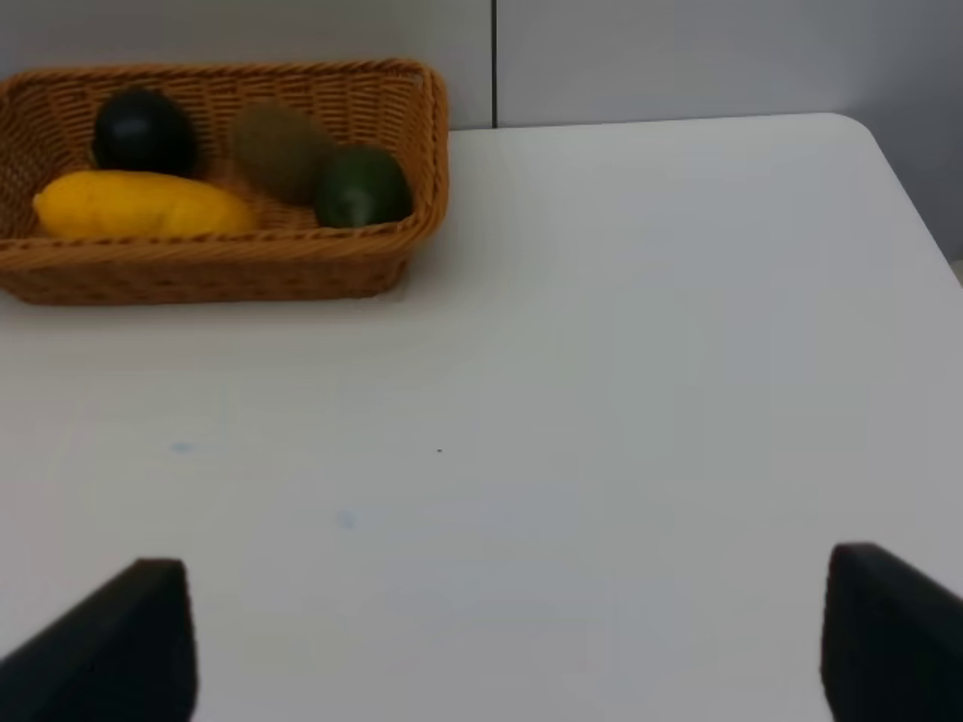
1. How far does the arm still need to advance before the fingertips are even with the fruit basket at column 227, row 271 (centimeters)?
Approx. 36.9 centimeters.
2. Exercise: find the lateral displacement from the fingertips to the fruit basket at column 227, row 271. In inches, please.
5.4 inches to the left.
